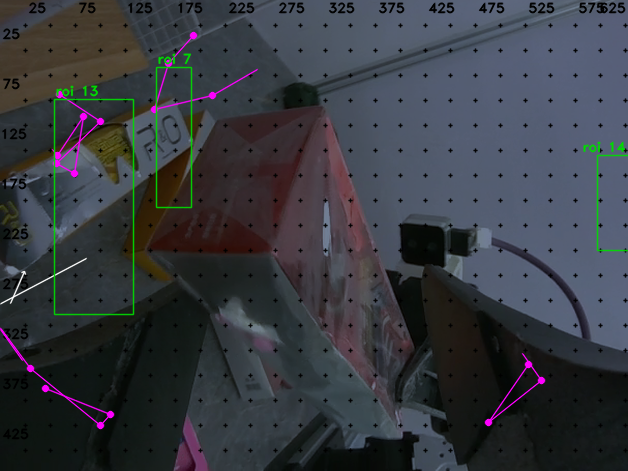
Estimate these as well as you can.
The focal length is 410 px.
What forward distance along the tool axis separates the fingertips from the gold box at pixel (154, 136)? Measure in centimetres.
Approximately 19.8 centimeters.
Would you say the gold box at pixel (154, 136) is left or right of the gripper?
Left.
